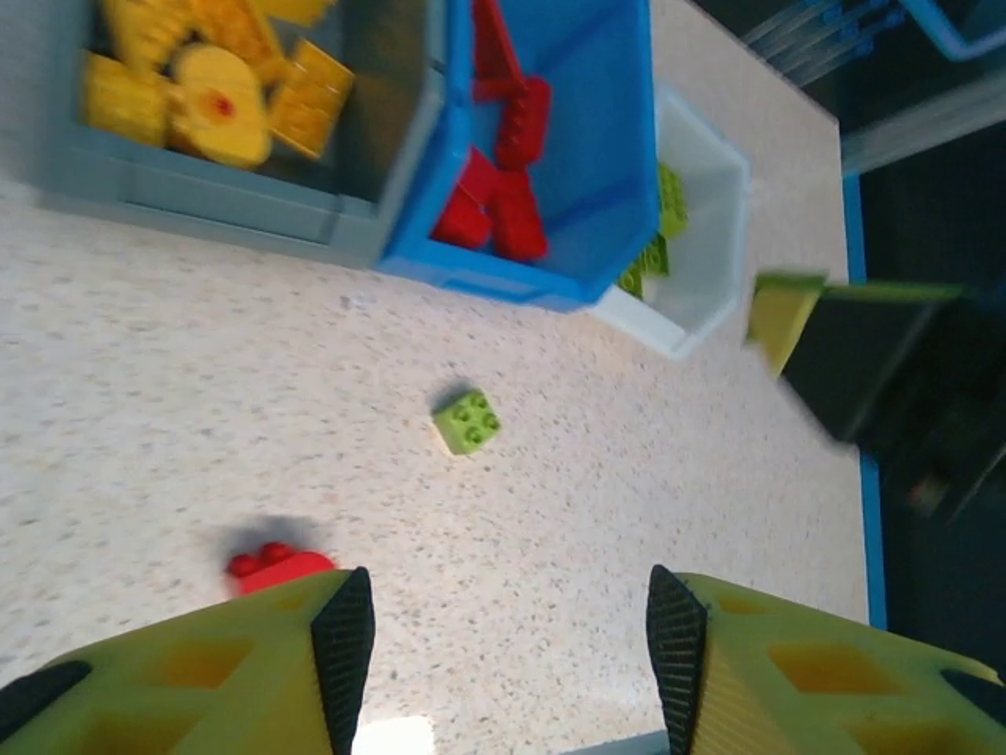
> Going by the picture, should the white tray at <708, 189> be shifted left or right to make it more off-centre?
right
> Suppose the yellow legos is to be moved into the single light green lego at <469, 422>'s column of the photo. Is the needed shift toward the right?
yes
